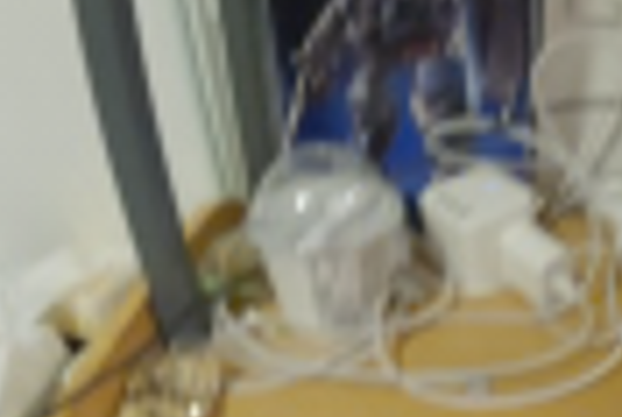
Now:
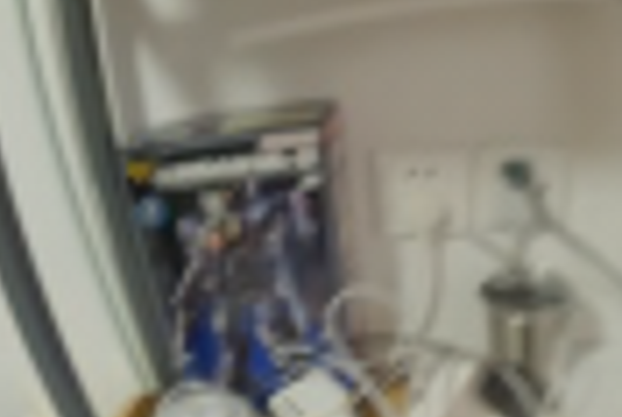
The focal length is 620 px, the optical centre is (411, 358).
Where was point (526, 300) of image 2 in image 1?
out of view
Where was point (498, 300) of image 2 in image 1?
out of view
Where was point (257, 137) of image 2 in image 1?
out of view
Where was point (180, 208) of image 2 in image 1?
out of view
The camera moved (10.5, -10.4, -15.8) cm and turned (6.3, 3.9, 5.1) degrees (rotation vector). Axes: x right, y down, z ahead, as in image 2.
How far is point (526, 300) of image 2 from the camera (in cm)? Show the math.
Match in image 1: out of view, so can't triangulate
Depth by eye ≈ 56.1 cm
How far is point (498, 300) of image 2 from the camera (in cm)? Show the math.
Match in image 1: out of view, so can't triangulate
Depth by eye ≈ 56.2 cm
